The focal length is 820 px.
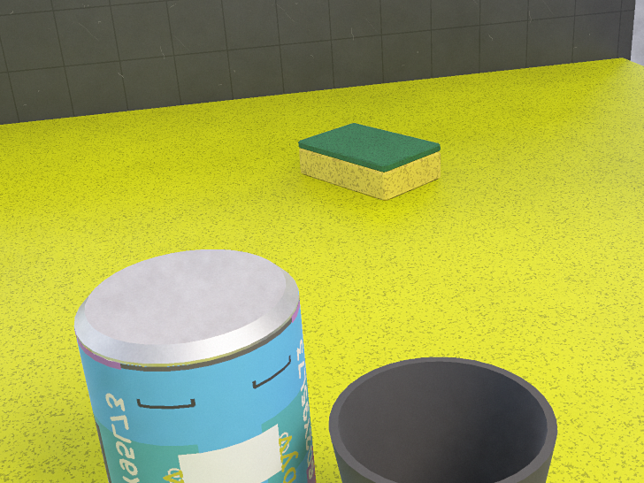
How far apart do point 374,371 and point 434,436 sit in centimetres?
3.6

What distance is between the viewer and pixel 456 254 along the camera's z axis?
0.533 meters

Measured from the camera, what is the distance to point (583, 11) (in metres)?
0.971

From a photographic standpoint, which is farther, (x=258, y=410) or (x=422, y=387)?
(x=422, y=387)

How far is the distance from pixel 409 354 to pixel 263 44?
58.0cm

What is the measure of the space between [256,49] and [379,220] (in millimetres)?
405

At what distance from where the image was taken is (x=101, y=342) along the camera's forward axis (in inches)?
9.80

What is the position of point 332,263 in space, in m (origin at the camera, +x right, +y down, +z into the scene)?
(0.007, 0.014, 0.534)

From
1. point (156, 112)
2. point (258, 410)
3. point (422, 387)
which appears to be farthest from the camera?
point (156, 112)

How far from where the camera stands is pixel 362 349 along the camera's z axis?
1.431 feet

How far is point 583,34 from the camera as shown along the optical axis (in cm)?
98.3

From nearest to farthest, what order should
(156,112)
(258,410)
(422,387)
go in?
1. (258,410)
2. (422,387)
3. (156,112)

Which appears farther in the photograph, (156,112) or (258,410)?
(156,112)

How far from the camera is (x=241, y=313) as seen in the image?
0.839 feet

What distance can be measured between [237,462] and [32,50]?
0.740m

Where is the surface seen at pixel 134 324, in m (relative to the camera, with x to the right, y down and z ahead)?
(-0.058, 0.026, 0.254)

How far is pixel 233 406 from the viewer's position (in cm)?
25.1

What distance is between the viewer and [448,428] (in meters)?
0.293

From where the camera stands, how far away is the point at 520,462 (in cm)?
27.4

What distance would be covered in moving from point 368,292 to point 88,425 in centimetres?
18.2

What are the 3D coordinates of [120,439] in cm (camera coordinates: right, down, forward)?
(-6.4, 6.2, 25.9)

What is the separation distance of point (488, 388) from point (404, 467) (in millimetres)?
44
